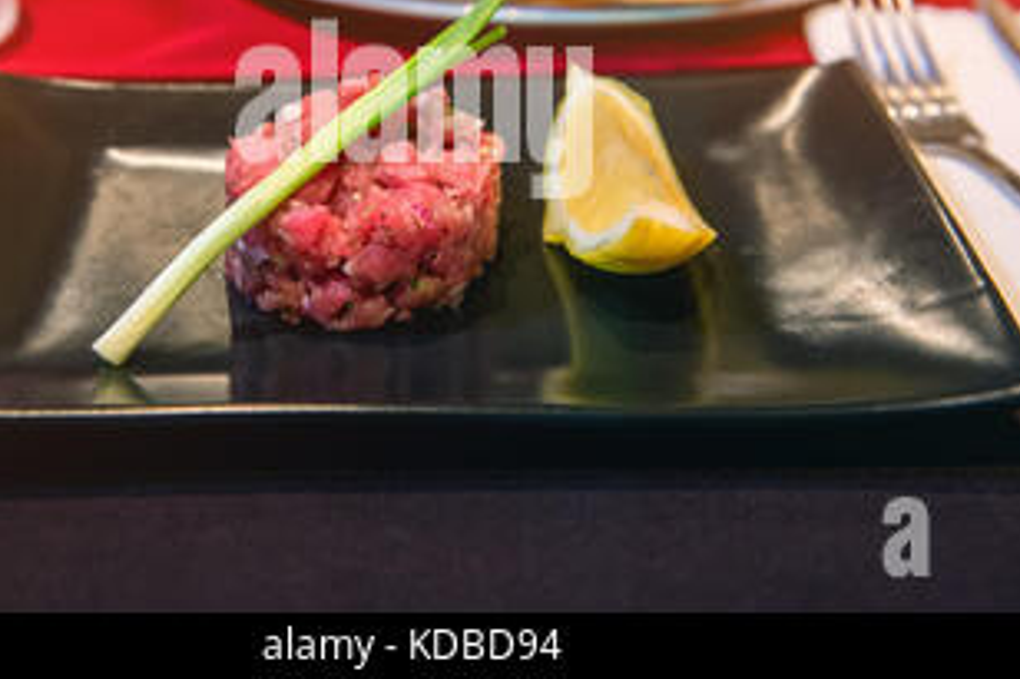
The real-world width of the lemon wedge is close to 1.3 inches.
